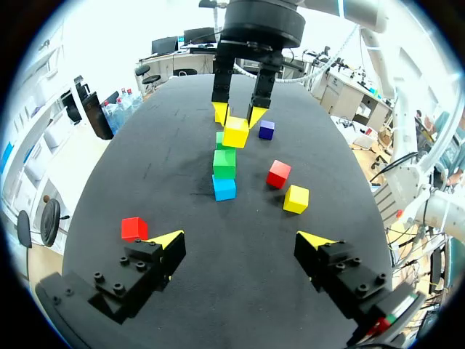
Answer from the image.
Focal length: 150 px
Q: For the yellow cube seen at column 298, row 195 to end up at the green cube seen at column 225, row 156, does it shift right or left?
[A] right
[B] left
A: B
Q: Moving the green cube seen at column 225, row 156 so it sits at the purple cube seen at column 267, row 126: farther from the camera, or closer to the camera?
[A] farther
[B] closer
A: A
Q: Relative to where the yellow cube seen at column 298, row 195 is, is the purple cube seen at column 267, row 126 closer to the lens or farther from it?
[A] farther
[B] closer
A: A
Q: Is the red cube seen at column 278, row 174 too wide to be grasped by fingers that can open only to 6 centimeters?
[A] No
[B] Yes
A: A
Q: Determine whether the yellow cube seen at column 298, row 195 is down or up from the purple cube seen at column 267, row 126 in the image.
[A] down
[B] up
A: A
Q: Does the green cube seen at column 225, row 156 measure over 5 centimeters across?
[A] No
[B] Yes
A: A
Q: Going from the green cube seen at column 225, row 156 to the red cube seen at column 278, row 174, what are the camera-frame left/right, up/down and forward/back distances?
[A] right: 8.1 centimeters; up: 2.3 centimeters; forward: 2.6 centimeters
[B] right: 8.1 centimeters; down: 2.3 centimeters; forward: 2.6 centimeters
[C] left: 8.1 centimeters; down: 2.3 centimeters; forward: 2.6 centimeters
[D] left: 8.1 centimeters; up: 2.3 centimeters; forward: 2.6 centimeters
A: B
